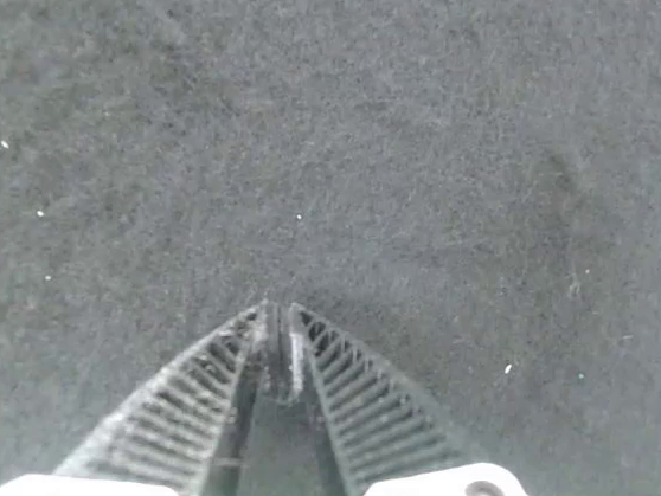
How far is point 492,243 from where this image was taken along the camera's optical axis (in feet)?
0.486

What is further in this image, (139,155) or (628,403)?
(628,403)

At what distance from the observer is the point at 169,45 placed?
0.135m

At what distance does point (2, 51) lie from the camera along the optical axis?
0.126 meters

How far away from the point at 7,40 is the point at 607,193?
0.531 ft

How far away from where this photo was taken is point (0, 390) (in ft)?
0.393

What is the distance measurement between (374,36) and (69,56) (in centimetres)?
7.7

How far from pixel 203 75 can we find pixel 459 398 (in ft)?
0.349

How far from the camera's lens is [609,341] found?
153 millimetres

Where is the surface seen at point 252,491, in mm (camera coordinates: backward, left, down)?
(-129, 19, 59)

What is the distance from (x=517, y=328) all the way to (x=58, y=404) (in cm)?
11.6

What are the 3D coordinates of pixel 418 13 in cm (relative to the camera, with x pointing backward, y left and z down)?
(-14.8, -2.4, -6.4)

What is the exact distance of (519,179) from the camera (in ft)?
0.496

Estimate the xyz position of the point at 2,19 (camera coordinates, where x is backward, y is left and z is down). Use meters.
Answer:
(-0.127, 0.078, -0.054)

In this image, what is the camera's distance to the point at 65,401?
4.81 inches

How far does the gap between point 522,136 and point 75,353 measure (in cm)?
12.9

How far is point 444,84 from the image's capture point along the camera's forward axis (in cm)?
14.9

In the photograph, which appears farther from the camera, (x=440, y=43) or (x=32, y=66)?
(x=440, y=43)

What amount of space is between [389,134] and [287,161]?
0.094 ft

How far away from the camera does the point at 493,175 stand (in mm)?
150

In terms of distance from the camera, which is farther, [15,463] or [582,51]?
[582,51]
